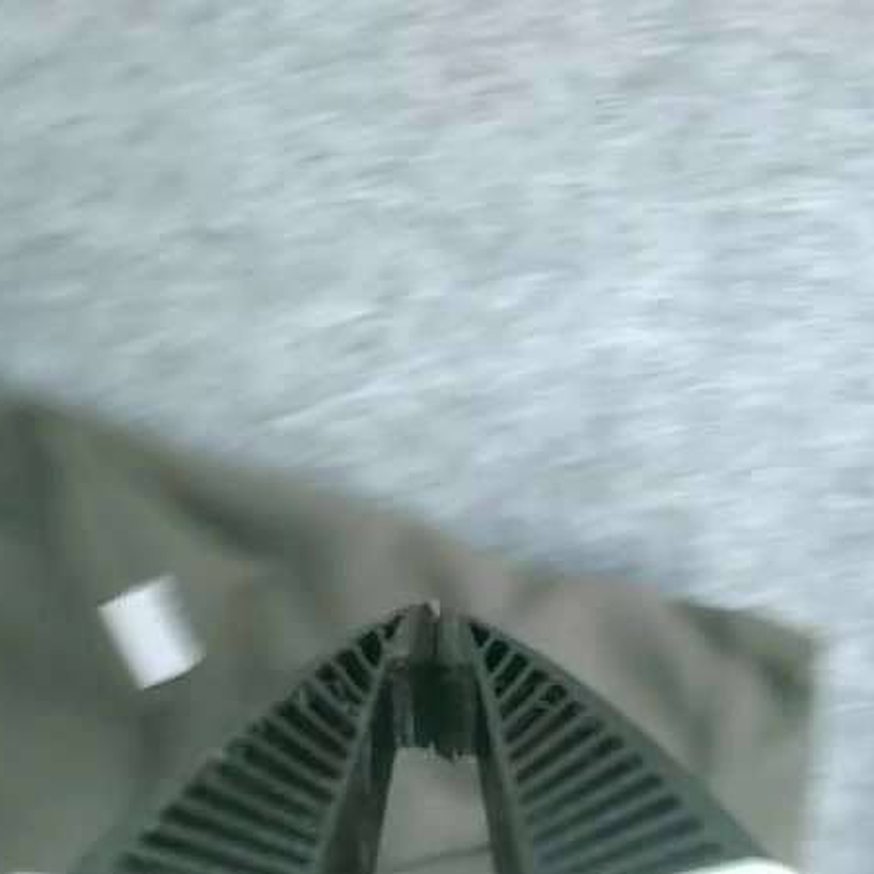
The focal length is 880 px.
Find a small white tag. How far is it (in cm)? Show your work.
Position in the image: (150, 631)
Endpoints: (131, 589), (170, 680)
Apparent size = √((170 − 131)² + (680 − 589)²) = 99 px
Real size ≈ 2.0 cm
Depth = focal length × real size ÷ apparent size = 880 × 2.0 ÷ 99 = 17.8 cm
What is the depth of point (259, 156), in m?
0.196
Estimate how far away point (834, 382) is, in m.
0.200
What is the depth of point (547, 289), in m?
0.197
